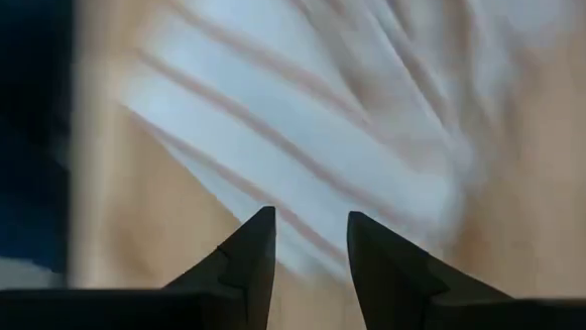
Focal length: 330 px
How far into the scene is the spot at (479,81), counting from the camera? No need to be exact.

16 centimeters

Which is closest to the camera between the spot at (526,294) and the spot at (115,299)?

the spot at (115,299)

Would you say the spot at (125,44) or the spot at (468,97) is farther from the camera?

the spot at (125,44)

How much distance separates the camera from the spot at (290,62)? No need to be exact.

18 centimeters

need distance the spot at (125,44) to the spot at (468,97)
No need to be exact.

20 centimeters

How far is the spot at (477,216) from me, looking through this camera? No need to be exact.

16 centimeters

